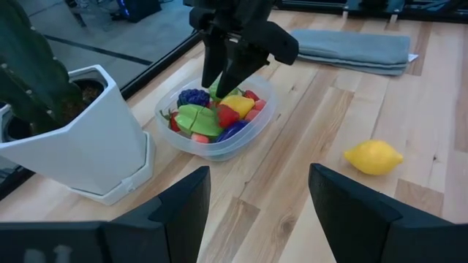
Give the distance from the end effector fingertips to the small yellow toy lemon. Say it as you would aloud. twenty-three centimetres
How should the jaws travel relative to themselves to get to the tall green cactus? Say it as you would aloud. left: twenty-one centimetres; up: two centimetres; forward: fourteen centimetres
